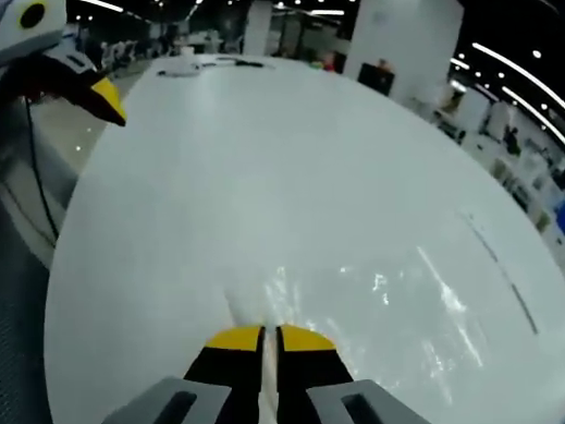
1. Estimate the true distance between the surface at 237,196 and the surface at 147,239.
Close to 0.107 m.
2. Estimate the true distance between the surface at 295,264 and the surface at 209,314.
Close to 0.086 m.
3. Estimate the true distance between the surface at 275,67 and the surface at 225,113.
Close to 0.850 m.
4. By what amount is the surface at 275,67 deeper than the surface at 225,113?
0.625 m behind.
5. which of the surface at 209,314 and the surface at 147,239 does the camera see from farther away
I think the surface at 147,239.
